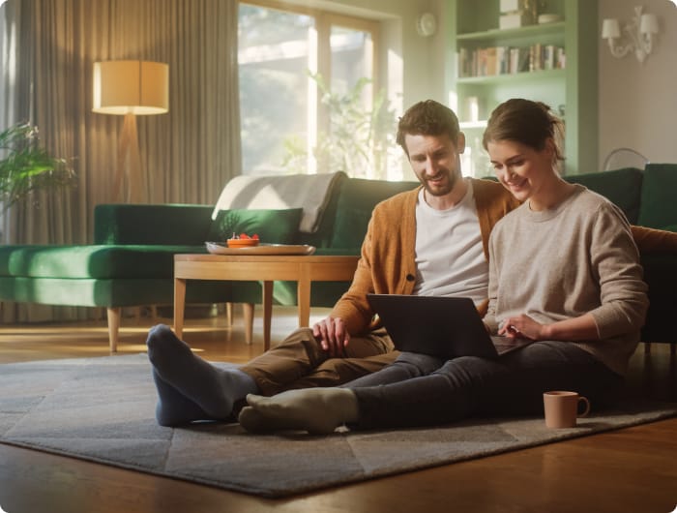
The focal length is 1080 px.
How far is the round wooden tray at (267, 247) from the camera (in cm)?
387.7
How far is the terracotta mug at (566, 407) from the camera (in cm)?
227.0
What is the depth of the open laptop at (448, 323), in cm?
237.1
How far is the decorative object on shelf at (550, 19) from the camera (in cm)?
750.8
